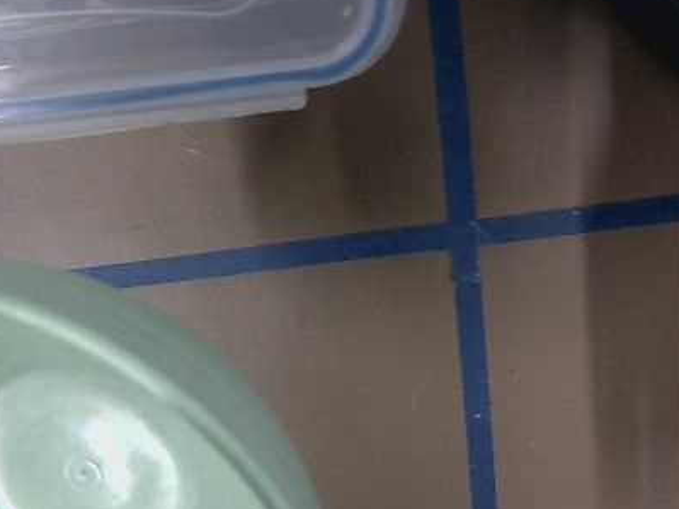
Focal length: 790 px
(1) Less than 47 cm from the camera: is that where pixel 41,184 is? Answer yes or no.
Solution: yes
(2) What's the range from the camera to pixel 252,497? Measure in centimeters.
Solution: Pixel 252,497 appears at a camera distance of 16.3 cm.
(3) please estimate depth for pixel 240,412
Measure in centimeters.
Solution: Seen from the camera, pixel 240,412 lies at a depth of 13.2 cm.
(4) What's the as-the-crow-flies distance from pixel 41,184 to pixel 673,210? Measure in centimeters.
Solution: A string stretched from pixel 41,184 to pixel 673,210 would measure 22.2 cm.
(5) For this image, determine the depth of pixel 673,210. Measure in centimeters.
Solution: The depth of pixel 673,210 is 28.3 cm.
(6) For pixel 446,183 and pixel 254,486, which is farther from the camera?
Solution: Of pixel 446,183 and pixel 254,486, the one farther from the camera is pixel 446,183.
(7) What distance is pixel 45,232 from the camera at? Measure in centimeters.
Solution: The depth of pixel 45,232 is 28.8 cm.
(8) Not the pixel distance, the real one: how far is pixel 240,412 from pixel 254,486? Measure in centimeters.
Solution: The actual distance between pixel 240,412 and pixel 254,486 is close to 1.6 cm.
